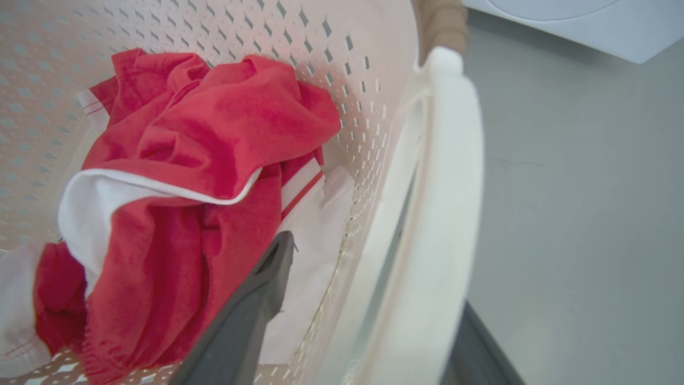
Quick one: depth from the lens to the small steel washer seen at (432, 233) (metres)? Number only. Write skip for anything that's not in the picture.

skip

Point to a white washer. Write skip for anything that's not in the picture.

(560, 21)

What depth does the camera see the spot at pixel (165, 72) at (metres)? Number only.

0.188

